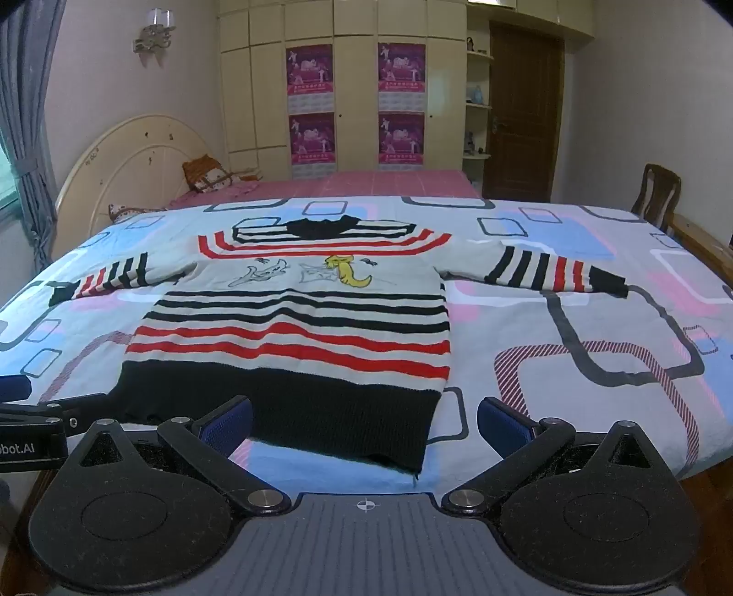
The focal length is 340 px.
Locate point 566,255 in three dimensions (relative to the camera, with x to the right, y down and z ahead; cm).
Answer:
(37.2, -11.5, 55.7)

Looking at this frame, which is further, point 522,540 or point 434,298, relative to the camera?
point 434,298

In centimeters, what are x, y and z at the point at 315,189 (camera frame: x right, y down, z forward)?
(-30.5, -74.5, 190.4)

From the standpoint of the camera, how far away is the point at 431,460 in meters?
0.252

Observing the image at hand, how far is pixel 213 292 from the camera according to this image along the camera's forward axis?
1.529ft

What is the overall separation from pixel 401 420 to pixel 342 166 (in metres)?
2.654

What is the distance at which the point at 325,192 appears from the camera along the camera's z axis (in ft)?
6.030

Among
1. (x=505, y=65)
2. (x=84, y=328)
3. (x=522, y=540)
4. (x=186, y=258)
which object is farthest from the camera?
(x=505, y=65)

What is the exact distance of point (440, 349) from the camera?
0.356 m

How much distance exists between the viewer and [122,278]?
496 millimetres

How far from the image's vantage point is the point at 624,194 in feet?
5.649

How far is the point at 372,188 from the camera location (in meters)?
1.845

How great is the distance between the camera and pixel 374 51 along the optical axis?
78.47 inches

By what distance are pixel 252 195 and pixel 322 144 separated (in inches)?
35.84

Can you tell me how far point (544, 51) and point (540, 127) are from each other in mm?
722

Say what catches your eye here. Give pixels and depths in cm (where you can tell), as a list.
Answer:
- wardrobe (357, 91): 221.0 cm
- wooden chair (654, 192)
- door (523, 114): 229.9 cm
- small striped sweater (298, 330): 37.9 cm

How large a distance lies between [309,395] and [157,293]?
35.0 cm

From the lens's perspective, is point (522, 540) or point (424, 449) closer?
point (522, 540)
